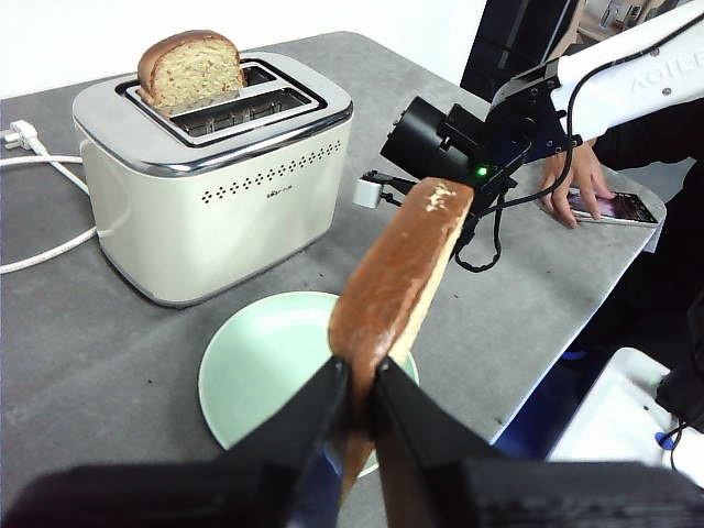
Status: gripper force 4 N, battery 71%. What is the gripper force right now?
The gripper force is 4 N.
What's the range from the camera to the surface at (59, 174), in m?
About 0.627m.
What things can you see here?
I can see a toaster, slices of bread, a pale green plate, a robot arm, a white cable and a person's hand on a phone.
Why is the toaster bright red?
It isn't red; it's cream.
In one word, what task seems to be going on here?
Toasting
How far off is the phone at pixel (627, 208) from whoever took this picture, in m?
About 0.824m.
